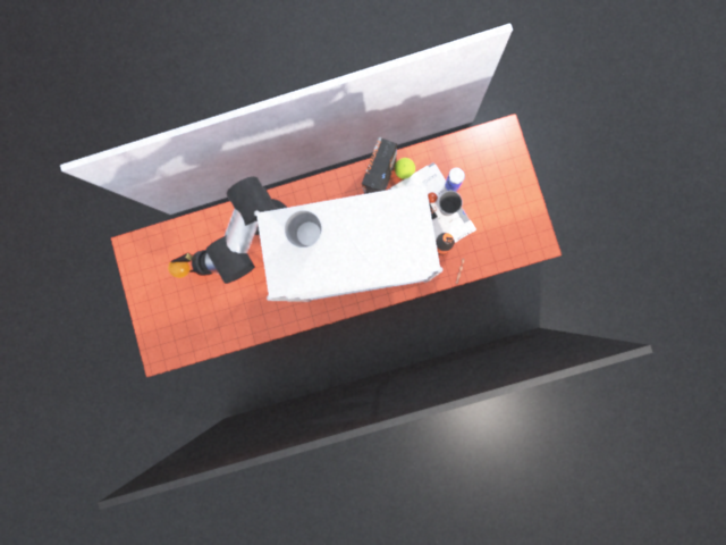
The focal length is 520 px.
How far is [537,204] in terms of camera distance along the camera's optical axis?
5.927ft

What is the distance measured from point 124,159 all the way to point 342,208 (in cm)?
95.8

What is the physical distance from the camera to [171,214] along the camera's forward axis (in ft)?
8.382

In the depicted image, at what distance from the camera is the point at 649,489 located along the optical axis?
2.342 m

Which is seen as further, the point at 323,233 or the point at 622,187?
the point at 622,187

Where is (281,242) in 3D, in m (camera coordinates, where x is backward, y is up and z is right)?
(-1.252, 0.072, -0.195)

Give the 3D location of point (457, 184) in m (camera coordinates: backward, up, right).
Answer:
(-1.706, 0.288, 0.310)

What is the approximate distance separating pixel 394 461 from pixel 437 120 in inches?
61.67

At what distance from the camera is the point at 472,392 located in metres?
1.422

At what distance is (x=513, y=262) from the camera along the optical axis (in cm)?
179.9

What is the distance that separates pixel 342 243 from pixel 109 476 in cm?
200.4

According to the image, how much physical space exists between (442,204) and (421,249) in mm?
633

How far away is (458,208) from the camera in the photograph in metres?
1.743

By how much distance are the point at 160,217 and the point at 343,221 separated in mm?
1627

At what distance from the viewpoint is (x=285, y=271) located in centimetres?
124.7

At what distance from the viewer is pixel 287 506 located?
2.436m

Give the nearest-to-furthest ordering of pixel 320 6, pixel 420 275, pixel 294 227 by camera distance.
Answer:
1. pixel 294 227
2. pixel 420 275
3. pixel 320 6

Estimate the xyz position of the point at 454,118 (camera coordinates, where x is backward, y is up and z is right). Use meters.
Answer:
(-2.369, 0.698, 0.415)

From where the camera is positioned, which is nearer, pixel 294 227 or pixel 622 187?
pixel 294 227

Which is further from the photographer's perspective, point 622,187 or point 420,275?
point 622,187

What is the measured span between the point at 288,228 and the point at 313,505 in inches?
67.49

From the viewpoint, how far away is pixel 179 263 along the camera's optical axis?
173.2 centimetres

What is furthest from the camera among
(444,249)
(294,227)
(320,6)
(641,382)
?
(320,6)
